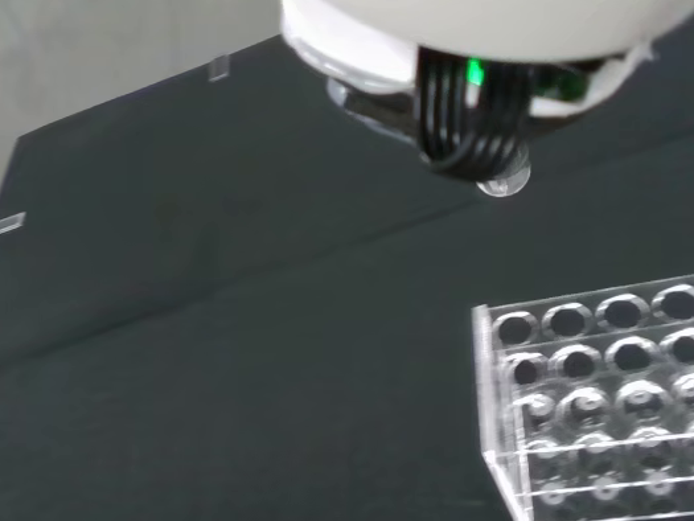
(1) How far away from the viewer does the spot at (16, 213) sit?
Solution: The spot at (16, 213) sits about 745 mm away.
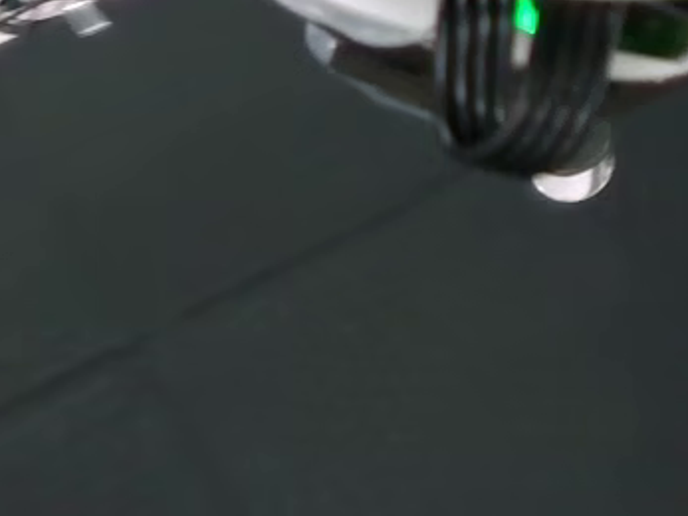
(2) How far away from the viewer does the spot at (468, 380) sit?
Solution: The spot at (468, 380) sits about 514 mm away.
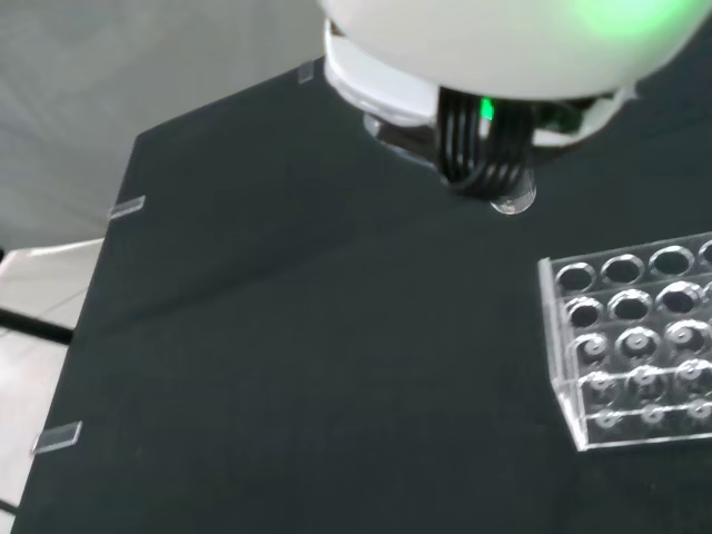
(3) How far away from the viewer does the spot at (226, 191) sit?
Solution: The spot at (226, 191) sits about 693 mm away.
